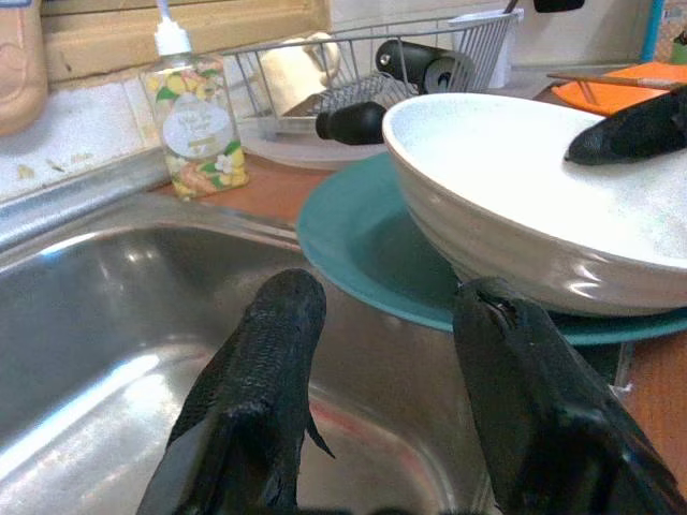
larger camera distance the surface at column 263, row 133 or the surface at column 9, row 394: The surface at column 263, row 133.
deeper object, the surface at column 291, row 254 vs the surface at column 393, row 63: The surface at column 393, row 63.
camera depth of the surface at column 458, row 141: 25.2 centimetres.
